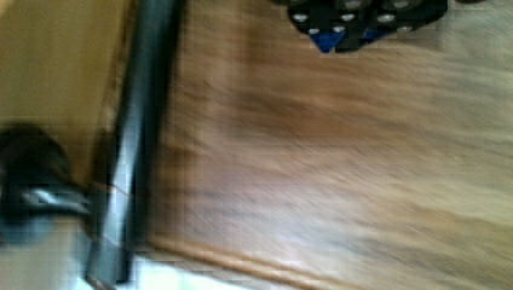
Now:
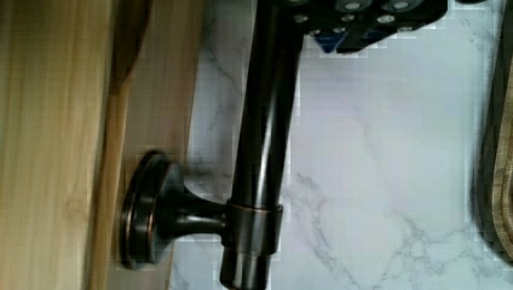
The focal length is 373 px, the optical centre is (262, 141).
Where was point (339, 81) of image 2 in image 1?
out of view
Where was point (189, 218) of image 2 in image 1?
moved
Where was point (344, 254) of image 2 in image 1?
out of view
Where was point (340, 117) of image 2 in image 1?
out of view
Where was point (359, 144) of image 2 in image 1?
out of view
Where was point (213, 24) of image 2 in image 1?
out of view
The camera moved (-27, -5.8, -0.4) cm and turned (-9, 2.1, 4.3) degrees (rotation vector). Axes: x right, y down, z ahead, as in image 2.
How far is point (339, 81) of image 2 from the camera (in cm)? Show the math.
Match in image 1: out of view, so can't triangulate
Estimated depth ≈ 23.5 cm
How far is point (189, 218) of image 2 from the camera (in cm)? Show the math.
Match in image 1: it moved, so can't triangulate
Estimated depth ≈ 14.2 cm
